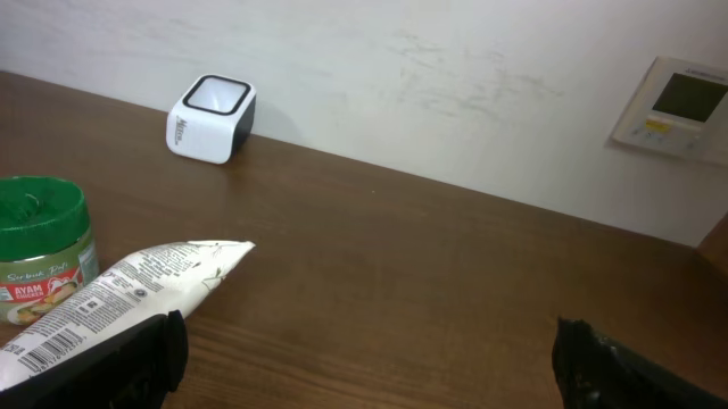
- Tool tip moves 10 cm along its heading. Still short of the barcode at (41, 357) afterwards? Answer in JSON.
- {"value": false}
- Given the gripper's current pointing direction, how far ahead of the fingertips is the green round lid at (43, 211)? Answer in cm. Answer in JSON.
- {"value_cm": 13.7}
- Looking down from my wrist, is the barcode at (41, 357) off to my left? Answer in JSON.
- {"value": true}
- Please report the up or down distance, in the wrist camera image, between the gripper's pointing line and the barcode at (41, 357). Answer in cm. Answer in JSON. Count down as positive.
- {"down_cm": 8.2}
